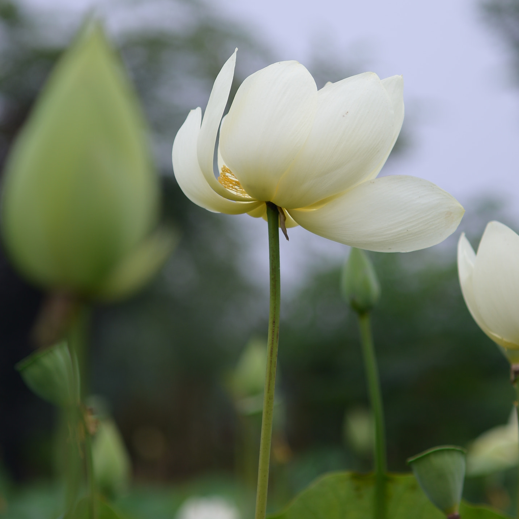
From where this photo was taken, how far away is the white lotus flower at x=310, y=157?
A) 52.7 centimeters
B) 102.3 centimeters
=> A
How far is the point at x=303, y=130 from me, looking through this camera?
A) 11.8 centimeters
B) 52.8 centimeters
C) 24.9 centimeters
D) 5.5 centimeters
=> B
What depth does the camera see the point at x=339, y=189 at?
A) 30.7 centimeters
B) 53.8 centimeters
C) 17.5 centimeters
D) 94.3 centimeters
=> B
